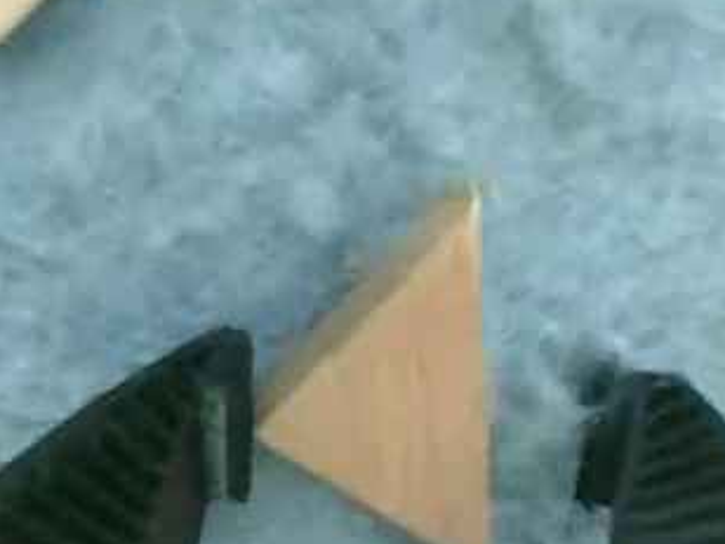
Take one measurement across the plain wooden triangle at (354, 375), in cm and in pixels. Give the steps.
Physical size ≈ 2.3 cm
Edge pixels: (271, 375), (488, 375)
Size in pixels = 488 - 271 = 217 px
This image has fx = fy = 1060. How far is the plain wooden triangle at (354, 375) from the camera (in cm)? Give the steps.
Distance = focal length · physical size / size in pixels = 1060 · 2.3 / 217 = 11.2 cm
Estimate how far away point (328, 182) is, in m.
0.107
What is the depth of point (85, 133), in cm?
10.5
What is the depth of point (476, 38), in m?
0.101
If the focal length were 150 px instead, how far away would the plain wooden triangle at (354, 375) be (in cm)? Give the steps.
Distance = focal length · physical size / size in pixels = 150 · 2.3 / 217 = 1.6 cm
